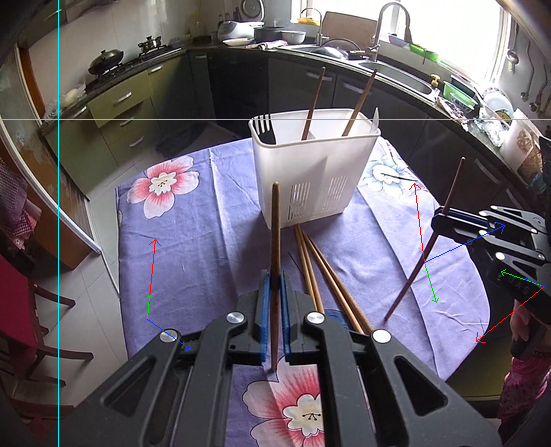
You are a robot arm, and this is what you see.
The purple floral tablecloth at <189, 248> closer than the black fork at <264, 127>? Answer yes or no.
no
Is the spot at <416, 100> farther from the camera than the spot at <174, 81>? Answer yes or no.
no
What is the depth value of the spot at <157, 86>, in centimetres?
121.0
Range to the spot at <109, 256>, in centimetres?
107.4
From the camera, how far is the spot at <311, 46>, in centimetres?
92.5
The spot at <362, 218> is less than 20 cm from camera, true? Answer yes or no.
no
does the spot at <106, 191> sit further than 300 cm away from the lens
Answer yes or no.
no
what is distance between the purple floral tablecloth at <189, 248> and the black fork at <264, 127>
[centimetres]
20.7
